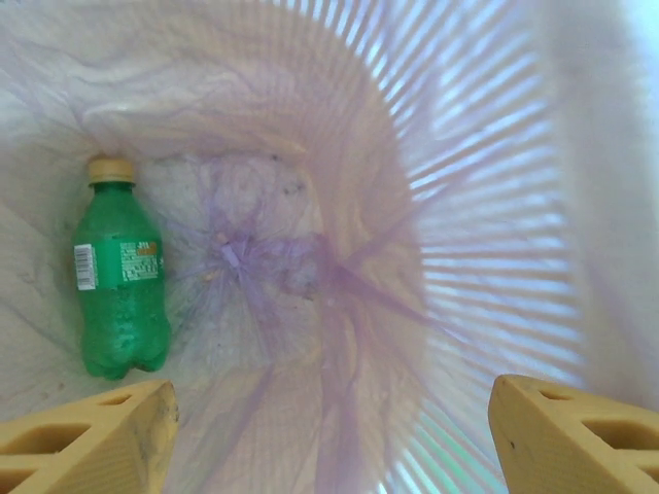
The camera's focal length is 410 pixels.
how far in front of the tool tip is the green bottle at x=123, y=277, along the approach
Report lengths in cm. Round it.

About 18 centimeters.

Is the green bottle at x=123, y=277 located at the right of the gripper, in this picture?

No

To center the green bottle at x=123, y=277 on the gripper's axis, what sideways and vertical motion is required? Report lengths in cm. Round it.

15 centimeters left and 7 centimeters down.

